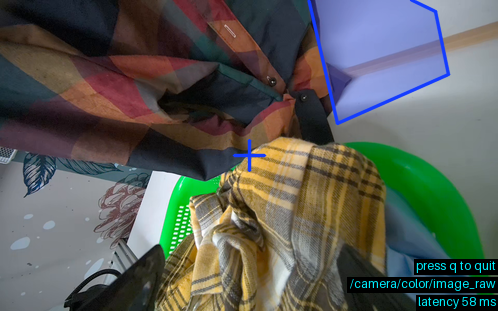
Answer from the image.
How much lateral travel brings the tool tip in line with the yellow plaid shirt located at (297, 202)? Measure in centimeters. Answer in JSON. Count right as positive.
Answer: {"right_cm": 3.5}
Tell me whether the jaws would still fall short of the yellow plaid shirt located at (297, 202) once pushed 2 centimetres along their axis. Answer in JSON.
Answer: {"value": true}
